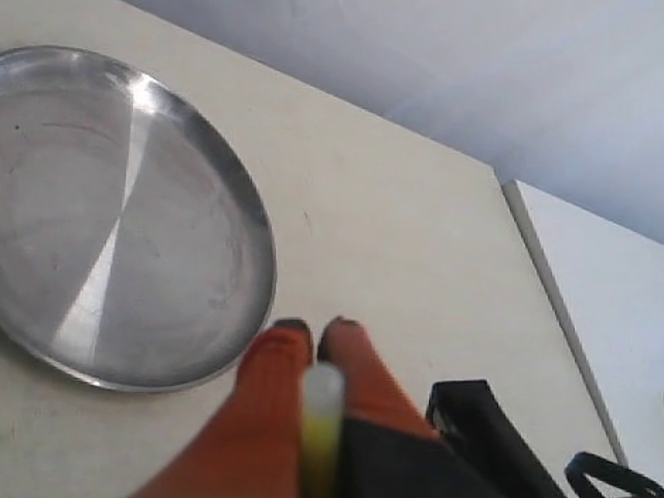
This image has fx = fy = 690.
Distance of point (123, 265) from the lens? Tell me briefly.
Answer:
45.5 centimetres from the camera.
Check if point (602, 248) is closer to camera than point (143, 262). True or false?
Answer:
false
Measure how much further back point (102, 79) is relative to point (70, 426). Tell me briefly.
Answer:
12.1 centimetres more distance.
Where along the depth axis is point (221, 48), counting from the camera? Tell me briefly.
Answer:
The camera is 64.9 centimetres from point (221, 48).
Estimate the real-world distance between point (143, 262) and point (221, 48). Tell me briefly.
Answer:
Around 27.1 centimetres.
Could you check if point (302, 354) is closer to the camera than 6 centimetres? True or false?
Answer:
false
